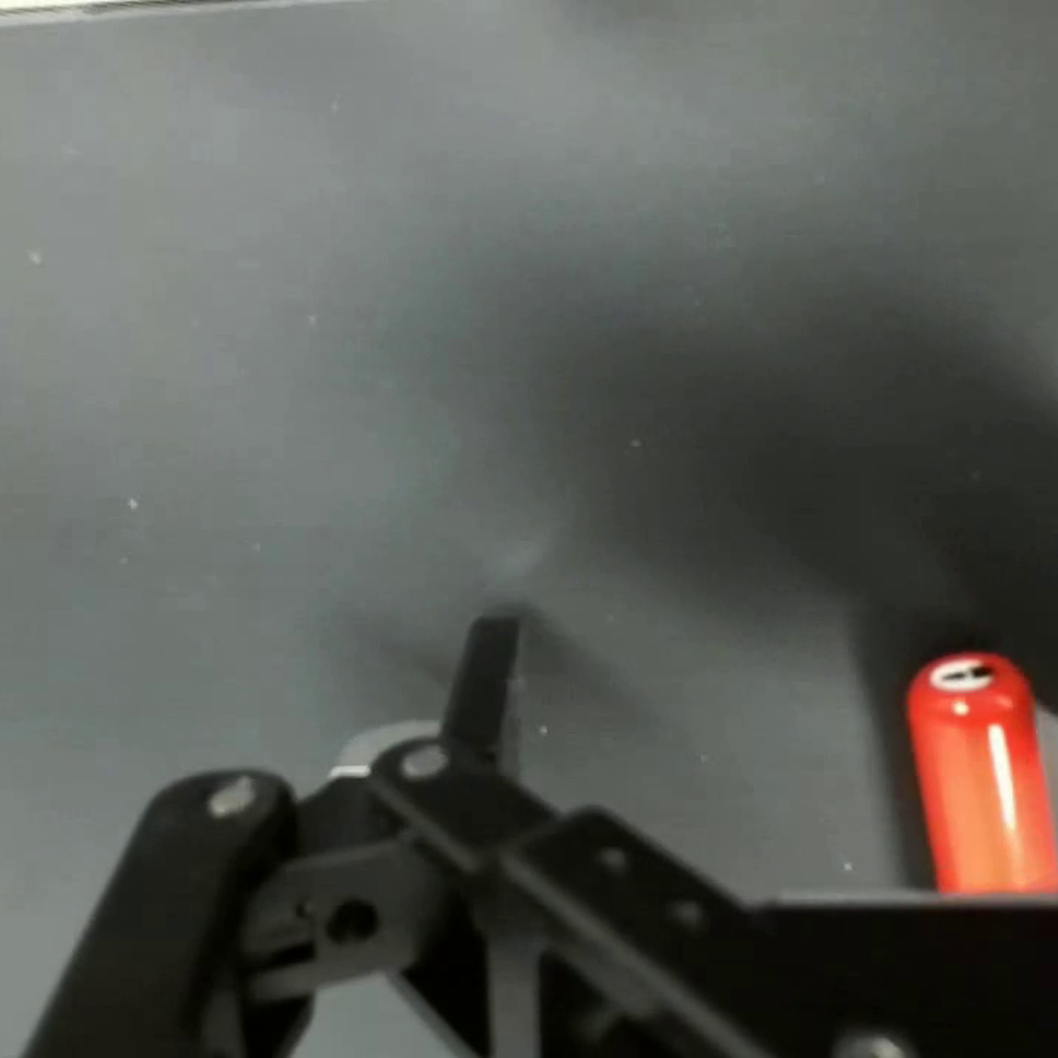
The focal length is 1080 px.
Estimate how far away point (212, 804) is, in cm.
10.4
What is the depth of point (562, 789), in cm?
17.9
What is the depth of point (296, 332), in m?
0.158
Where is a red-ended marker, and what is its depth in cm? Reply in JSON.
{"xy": [969, 695], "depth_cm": 15.8}
